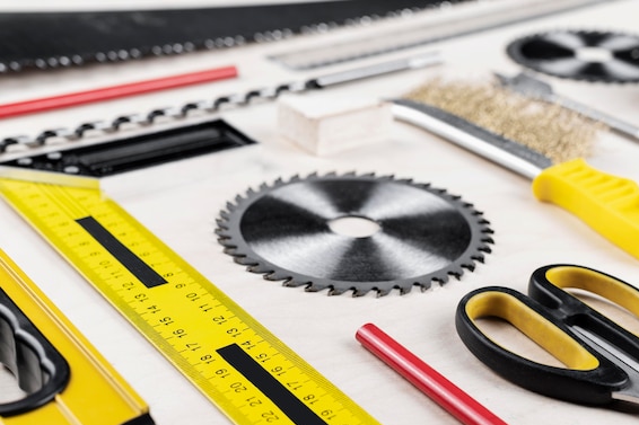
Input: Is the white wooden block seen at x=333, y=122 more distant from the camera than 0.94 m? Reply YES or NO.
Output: NO.
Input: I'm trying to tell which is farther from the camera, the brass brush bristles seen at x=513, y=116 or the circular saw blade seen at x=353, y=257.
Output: the brass brush bristles
